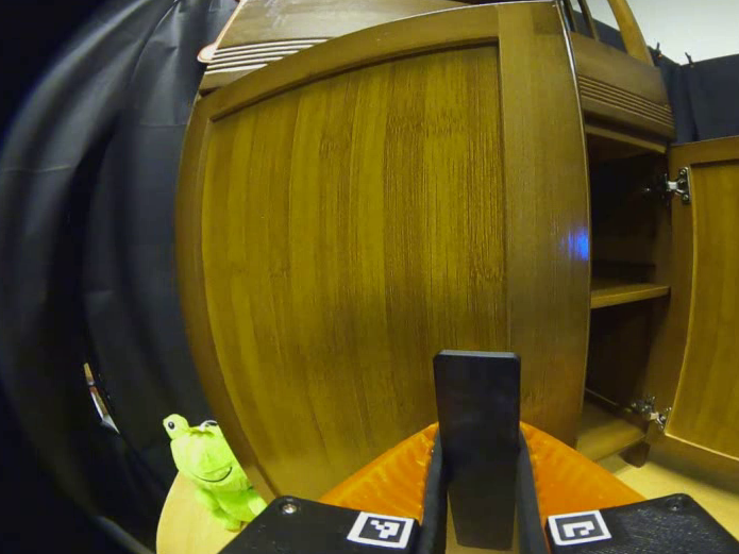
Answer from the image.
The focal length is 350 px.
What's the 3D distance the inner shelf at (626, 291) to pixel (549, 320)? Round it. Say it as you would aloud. Twenty-seven centimetres.
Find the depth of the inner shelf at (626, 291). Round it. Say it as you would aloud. Thirty centimetres.
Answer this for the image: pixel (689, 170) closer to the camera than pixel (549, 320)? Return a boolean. False
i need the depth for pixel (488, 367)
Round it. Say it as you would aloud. Ten centimetres.
